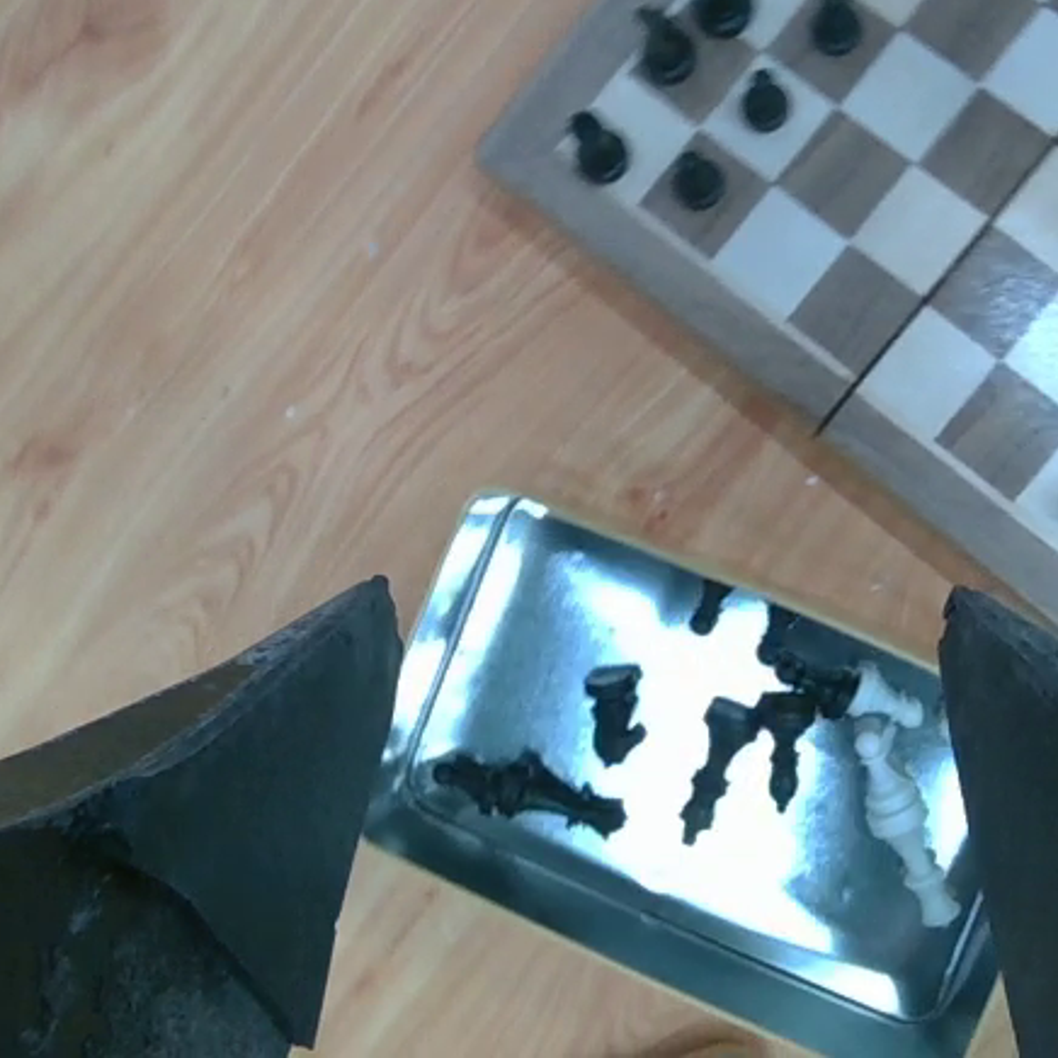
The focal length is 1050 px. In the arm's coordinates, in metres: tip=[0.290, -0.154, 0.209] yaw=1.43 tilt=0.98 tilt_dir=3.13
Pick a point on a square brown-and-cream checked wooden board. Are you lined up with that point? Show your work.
Square brown-and-cream checked wooden board: at (971, 251)
Where the gripper would land if lowered vertically: (776, 588)
Error right in the image ≈ 0.059 m
Error up in the image ≈ 0.102 m
Image right, in the arm's axes = (cos(yaw), sin(yaw)) = (cos(1.43), sin(1.43)) = (0.140, 0.990)
Image up, in the arm's axes = (-sin(yaw), cos(yaw)) = (-0.990, 0.140)
Move = error right × image right + error up × image up = 0.059 × (0.140, 0.990) + 0.102 × (-0.990, 0.140) = (-0.093, 0.073) m
New position = tip + move = (0.290, -0.154) + (-0.093, 0.073) = (0.197, -0.081) m
Length of the move = √((-0.093)² + 0.073²) = 0.118 m
Lined up (within 0.02 m)? 0.118 ≥ 0.02, so no
